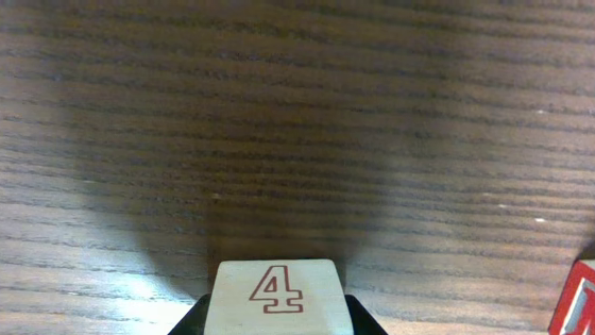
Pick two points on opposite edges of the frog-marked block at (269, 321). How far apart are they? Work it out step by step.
Actual size ≈ 3.1 cm
Edge pixels: (206, 321), (351, 321)
Size in pixels = 351 − 206 = 145 px
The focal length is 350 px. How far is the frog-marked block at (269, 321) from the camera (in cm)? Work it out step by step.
Distance = focal length × actual size ÷ size in pixels = 350 × 3.1 ÷ 145 = 7.5 cm
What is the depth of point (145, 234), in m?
0.091
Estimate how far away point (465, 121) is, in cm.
8.7
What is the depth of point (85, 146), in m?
0.081
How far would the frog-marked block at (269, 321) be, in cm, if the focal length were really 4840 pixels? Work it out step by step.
Distance = focal length × actual size ÷ size in pixels = 4840 × 3.1 ÷ 145 = 103.5 cm
